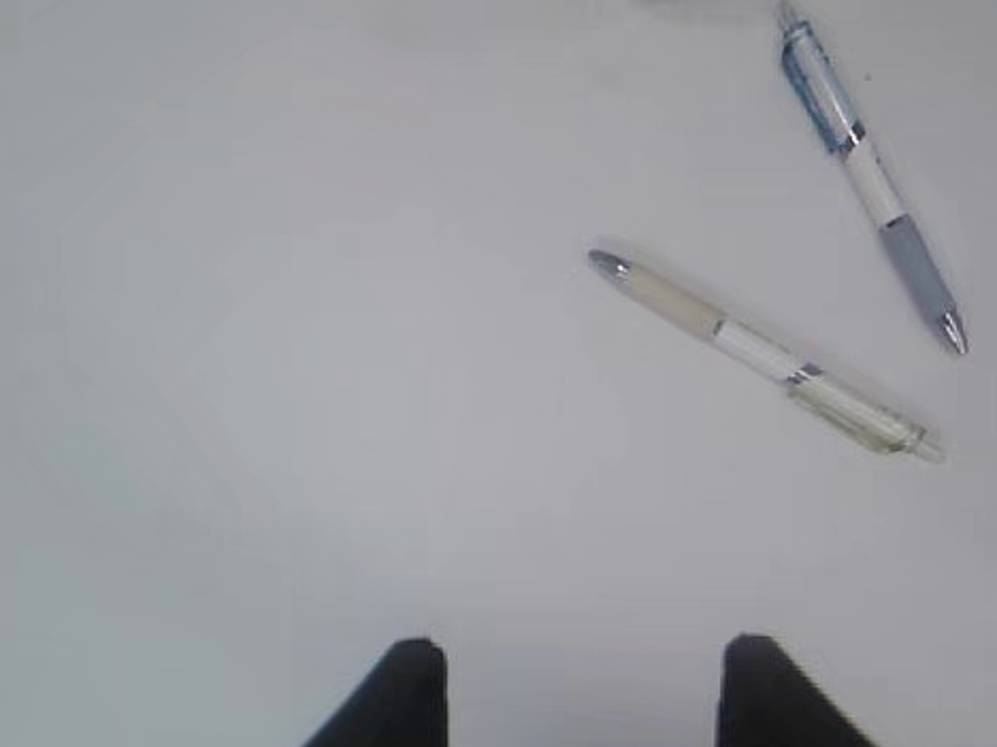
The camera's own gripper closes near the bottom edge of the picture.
> how far should the hand go to the side and up or down to be in front of the blue-grey pen at x=808, y=69
Options: left 8.6 cm / down 6.1 cm | left 8.6 cm / up 6.1 cm | right 8.6 cm / up 6.1 cm | right 8.6 cm / down 6.1 cm
right 8.6 cm / up 6.1 cm
> Along the gripper's pointing direction, how far is the fingertip plane from the blue-grey pen at x=808, y=69?
Options: 21.7 cm | 31.2 cm | 15.1 cm | 10.5 cm
31.2 cm
